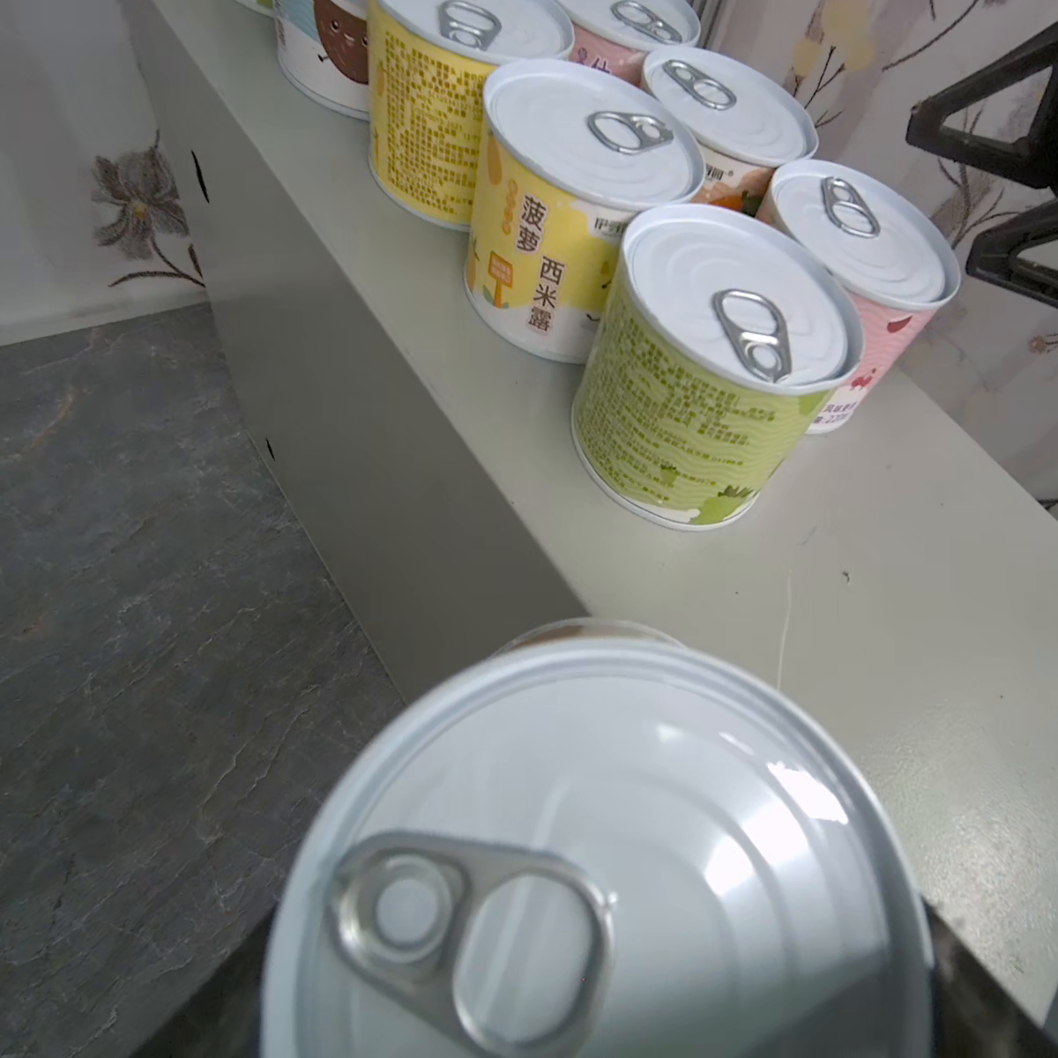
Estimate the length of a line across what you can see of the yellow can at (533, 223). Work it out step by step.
Physical span ≈ 9.4 cm
Edges: (475, 307), (632, 84)
Span in pixels = √((632 − 475)² + (307 − 84)²) = 273 px
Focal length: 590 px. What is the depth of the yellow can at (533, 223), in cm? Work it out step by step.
Depth = focal length × physical span ÷ span in pixels = 590 × 9.4 ÷ 273 = 20.3 cm
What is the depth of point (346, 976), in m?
0.064
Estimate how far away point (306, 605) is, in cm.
49.3
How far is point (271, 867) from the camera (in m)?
0.398
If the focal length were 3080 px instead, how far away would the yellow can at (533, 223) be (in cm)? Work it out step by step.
Depth = focal length × physical span ÷ span in pixels = 3080 × 9.4 ÷ 273 = 106.1 cm
